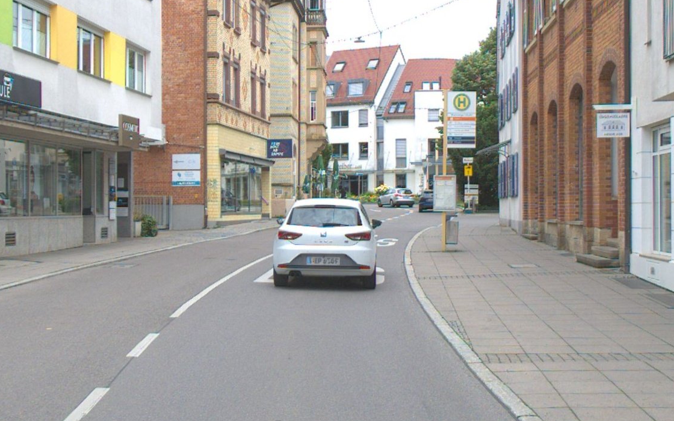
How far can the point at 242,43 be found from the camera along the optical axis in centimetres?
4365

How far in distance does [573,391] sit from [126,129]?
1961 centimetres

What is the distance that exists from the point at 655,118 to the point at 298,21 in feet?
145

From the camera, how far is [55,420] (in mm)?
6720

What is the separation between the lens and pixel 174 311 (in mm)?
12728

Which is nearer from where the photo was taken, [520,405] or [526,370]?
[520,405]

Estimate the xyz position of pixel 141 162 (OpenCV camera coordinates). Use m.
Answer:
(-8.11, -1.92, 39.86)

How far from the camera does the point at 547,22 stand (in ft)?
90.1

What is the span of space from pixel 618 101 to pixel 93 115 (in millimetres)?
13769

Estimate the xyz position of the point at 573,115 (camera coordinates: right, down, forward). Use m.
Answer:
(5.73, -2.21, 23.86)

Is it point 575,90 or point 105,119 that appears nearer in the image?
point 575,90

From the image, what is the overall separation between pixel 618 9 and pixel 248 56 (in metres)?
27.7

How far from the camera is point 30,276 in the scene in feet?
57.0

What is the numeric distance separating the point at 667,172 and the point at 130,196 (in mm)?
19949

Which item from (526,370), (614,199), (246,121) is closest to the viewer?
(526,370)

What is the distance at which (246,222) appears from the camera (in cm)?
4251

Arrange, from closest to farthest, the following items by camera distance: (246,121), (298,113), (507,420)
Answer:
1. (507,420)
2. (246,121)
3. (298,113)

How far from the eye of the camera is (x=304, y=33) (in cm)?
5970

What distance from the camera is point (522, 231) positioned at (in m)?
31.8

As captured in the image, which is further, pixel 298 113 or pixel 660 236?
pixel 298 113

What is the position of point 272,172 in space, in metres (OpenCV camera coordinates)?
(-3.67, -2.06, 55.29)

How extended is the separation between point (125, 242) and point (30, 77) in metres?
6.48

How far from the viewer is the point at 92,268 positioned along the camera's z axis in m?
20.0
